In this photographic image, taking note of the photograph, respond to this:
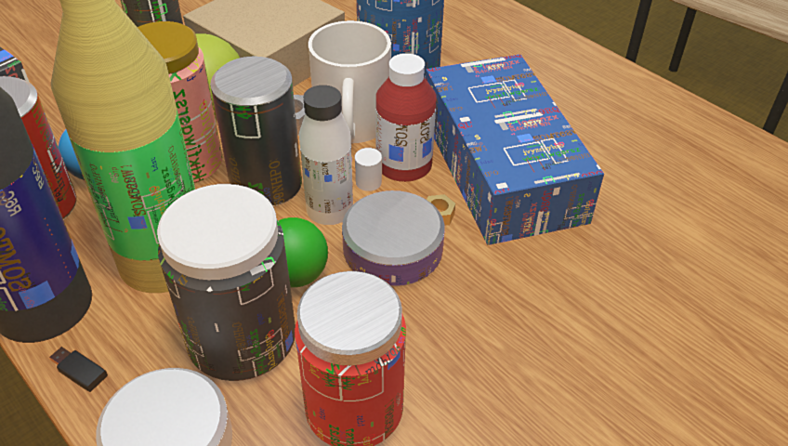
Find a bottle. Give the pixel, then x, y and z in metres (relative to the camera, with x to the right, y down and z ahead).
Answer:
(325, 156), at (-0.055, -0.054, 0.638)

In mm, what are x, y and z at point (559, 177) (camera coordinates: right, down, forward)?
(137, -38, 651)

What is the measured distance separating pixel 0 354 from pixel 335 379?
1.443 metres

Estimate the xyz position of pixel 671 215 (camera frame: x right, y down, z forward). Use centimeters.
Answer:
(24.9, -0.7, 70.8)

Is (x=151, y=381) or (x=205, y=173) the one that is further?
(x=205, y=173)

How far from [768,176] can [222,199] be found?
0.518 meters

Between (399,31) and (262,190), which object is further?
(399,31)

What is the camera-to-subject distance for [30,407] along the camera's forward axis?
1.579 m

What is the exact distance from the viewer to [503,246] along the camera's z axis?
679mm

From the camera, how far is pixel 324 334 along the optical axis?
469 millimetres

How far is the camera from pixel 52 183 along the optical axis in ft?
2.176

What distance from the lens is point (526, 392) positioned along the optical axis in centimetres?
57.8

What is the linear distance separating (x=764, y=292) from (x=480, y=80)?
30.9cm

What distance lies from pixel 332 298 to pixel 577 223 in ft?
0.948

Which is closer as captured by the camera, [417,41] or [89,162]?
[89,162]

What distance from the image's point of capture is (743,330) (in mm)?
619

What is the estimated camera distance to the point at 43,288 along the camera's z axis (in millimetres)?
572

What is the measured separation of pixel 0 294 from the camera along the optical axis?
1.842 feet
